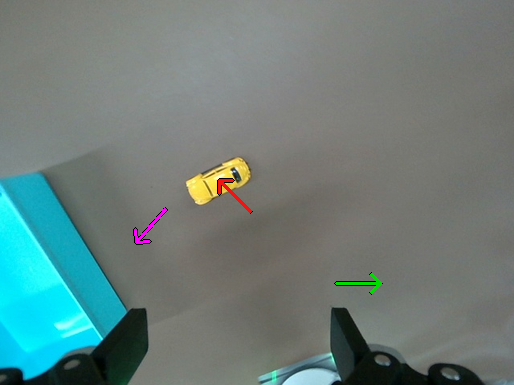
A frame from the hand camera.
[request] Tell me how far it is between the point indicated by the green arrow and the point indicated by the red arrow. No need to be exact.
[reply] 37 cm
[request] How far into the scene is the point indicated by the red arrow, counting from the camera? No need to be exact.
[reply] 49 cm
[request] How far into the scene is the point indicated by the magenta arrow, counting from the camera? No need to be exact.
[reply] 55 cm
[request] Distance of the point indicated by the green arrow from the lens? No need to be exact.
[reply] 59 cm
